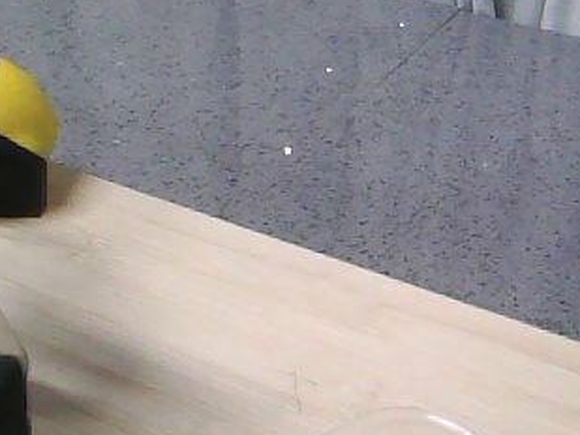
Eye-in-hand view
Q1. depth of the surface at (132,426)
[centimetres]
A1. 32.4

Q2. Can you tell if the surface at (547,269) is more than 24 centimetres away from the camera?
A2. Yes

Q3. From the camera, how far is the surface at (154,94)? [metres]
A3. 0.547

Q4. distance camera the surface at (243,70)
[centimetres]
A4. 57.2

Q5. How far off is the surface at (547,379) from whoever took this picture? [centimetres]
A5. 33.5

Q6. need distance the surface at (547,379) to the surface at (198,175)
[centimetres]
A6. 21.5

